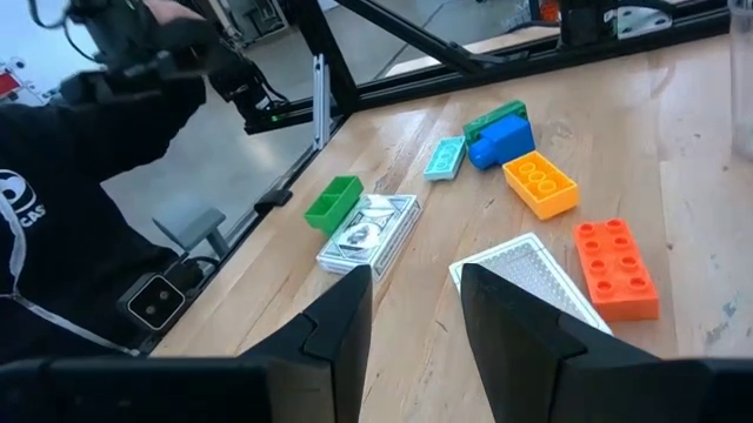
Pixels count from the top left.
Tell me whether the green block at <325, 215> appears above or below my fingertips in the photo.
above
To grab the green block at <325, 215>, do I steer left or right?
left
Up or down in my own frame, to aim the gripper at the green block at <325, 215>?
down
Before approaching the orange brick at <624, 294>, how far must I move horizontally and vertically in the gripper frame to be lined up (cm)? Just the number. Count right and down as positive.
(12.5, 5.9)
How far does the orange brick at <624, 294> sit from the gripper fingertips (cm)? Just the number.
16.2
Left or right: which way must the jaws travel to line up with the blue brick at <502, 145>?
right
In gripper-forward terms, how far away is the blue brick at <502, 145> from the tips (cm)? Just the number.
26.4
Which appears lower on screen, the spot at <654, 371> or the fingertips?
the spot at <654, 371>
